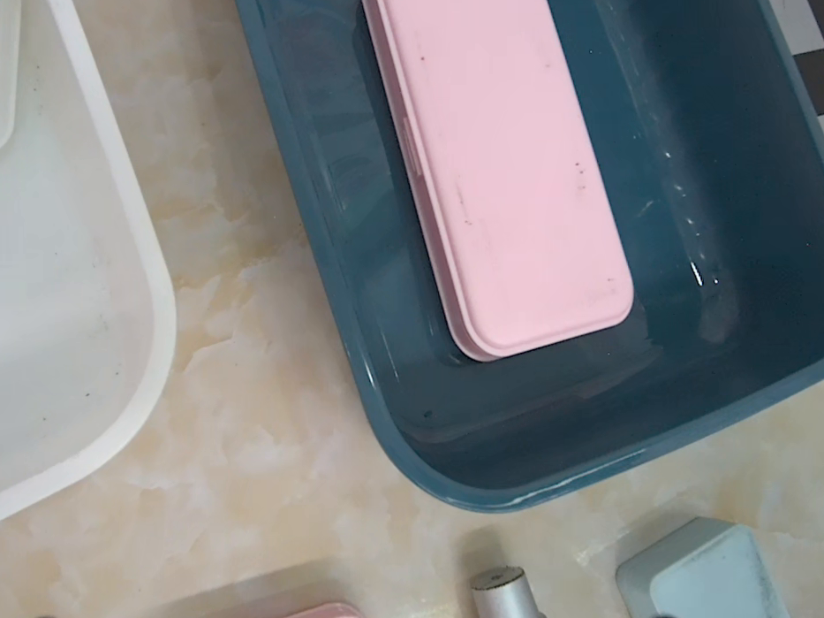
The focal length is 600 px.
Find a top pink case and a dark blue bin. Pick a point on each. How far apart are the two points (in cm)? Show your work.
Top pink case: at (516, 215), depth ≈ 27.0 cm
Dark blue bin: at (739, 233), depth ≈ 31.5 cm
Difference across the image ≈ 13.1 cm
Depth difference = 31.5 - 27.0 = 4.5 cm
Straight-line distance = √(difference across the image² + depth difference²) = √(13.1² + 4.5²) = 13.9 cm
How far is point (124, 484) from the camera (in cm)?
25.5
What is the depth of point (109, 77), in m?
0.287
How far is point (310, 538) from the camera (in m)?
0.266
